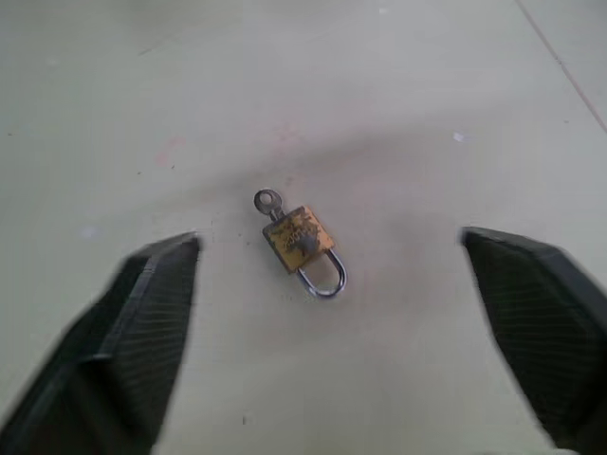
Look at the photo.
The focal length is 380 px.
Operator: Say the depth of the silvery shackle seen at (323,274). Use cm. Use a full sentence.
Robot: From the lens, the silvery shackle seen at (323,274) is about 15.8 cm away.
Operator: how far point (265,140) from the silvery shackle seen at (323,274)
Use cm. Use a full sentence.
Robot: Taking depth into account, point (265,140) and the silvery shackle seen at (323,274) are 7.0 cm apart.
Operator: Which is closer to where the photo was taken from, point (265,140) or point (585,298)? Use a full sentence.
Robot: When point (265,140) and point (585,298) are compared by distance to the camera, the closer is point (585,298).
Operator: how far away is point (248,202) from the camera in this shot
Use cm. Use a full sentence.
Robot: The distance from the camera to point (248,202) is 16.4 cm.
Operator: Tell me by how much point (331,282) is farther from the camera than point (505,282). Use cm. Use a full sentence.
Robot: The difference in camera distance, point (331,282) minus point (505,282), is 7.4 cm.
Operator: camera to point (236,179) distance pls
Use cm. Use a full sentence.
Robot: From the lens, point (236,179) is about 16.8 cm away.
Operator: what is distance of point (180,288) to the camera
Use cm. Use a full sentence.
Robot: Point (180,288) sits 8.3 cm from the camera.
